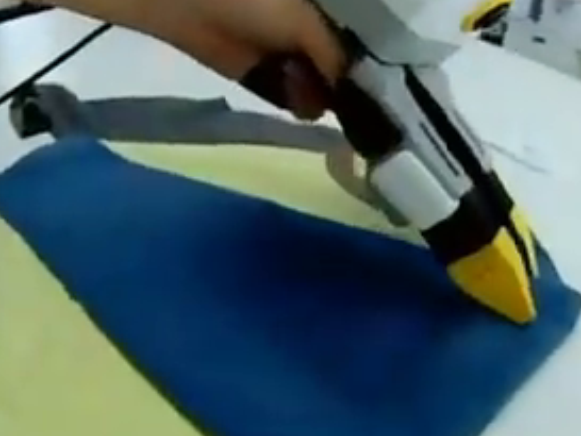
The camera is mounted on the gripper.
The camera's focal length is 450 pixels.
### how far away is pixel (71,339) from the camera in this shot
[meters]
Close to 0.170 m.

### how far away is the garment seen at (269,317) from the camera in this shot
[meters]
Close to 0.181 m.

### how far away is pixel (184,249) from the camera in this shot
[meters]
Close to 0.217 m.

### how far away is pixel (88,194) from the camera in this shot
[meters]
Close to 0.254 m.

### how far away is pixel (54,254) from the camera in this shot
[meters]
Close to 0.213 m.

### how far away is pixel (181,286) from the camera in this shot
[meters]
Close to 0.196 m.

